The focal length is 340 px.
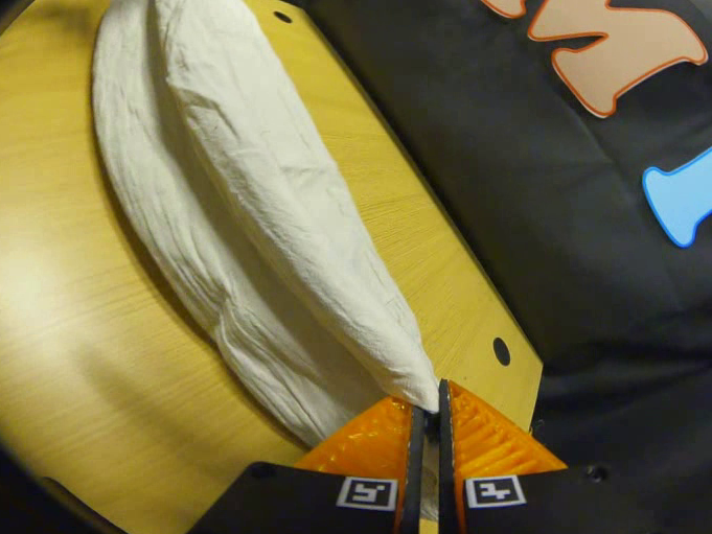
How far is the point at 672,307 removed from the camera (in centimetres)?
41.6

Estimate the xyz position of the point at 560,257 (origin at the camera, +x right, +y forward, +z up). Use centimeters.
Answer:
(35.5, 50.8, 1.4)

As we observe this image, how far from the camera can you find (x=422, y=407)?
0.373ft

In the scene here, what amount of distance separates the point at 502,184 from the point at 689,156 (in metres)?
0.351

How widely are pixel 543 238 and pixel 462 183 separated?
0.605 feet

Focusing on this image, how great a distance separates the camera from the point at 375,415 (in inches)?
4.27

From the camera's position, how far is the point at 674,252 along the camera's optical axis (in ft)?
1.252

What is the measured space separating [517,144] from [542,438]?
0.754 m

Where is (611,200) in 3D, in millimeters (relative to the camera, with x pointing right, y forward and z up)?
(408, 419, 119)

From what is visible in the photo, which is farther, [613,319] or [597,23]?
[613,319]

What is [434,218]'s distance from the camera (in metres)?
0.559

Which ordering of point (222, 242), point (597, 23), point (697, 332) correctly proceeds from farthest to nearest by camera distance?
point (697, 332)
point (597, 23)
point (222, 242)

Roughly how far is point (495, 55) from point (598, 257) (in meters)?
0.444

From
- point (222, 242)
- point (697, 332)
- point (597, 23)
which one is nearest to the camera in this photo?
point (222, 242)

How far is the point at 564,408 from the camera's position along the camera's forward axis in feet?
2.037

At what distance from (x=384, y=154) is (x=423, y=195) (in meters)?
0.110

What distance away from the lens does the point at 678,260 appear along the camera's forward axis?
38.3cm

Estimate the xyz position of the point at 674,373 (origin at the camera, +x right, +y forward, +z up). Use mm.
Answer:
(687, 464, -305)

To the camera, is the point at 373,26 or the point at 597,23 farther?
the point at 373,26

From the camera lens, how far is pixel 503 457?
7.1 cm

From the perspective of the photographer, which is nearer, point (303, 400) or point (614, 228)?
point (303, 400)

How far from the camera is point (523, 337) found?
605mm

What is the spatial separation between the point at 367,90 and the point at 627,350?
0.826m
